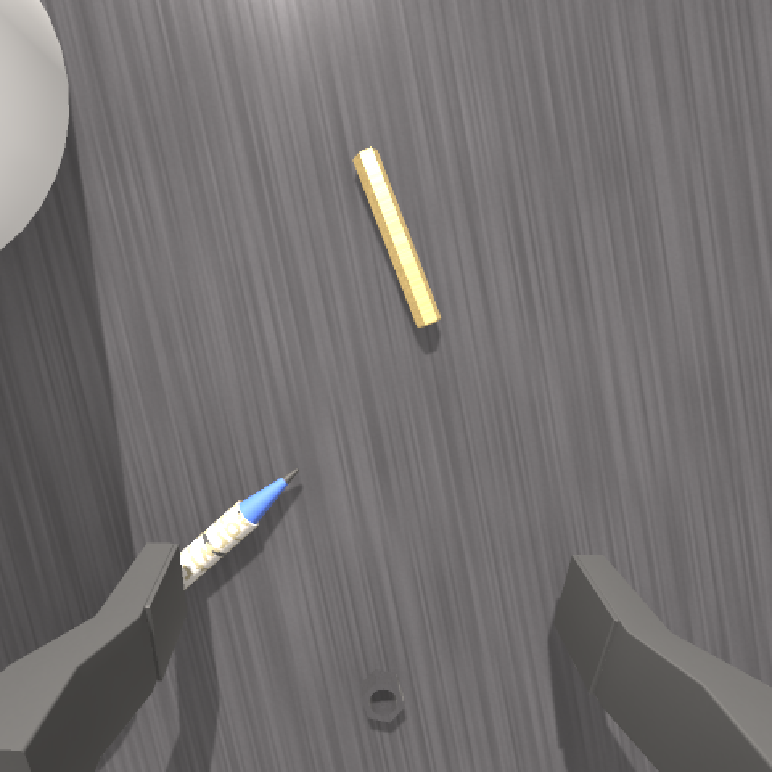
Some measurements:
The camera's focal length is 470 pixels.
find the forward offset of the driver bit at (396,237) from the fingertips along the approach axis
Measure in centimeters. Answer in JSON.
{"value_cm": 2.7}
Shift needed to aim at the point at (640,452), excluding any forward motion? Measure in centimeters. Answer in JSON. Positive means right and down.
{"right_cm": 6.6, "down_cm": -2.5}
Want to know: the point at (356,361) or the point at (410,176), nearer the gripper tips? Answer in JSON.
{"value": "point at (356,361)"}
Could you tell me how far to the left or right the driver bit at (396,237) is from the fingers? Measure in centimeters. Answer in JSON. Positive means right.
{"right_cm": 0.5}
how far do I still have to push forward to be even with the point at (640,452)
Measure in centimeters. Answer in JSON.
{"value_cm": 1.7}
